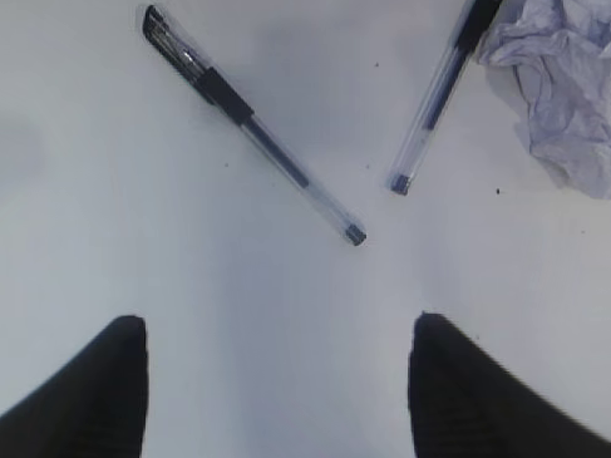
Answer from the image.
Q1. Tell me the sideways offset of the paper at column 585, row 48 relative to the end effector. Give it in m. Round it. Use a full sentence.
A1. The left/right gap between the gripper fingers and the paper measures 0.14 m right.

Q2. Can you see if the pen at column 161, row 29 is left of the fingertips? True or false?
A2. true

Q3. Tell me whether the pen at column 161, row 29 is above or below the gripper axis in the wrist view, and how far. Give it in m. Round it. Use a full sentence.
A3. The up/down move of the end effector in its own frame that lines it up with the pen at column 161, row 29 is 0.04 m up.

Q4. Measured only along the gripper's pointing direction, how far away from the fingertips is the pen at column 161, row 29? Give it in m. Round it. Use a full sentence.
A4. For the fingertips to be even with the pen at column 161, row 29, the arm must advance 0.20 m.

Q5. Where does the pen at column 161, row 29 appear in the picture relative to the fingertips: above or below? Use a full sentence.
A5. In the picture, the pen at column 161, row 29 is above the fingertips.

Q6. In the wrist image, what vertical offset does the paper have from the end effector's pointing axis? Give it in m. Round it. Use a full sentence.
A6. Measured in the wrist cam image, the paper's vertical distance from the end effector's aim line is 0.03 m up.

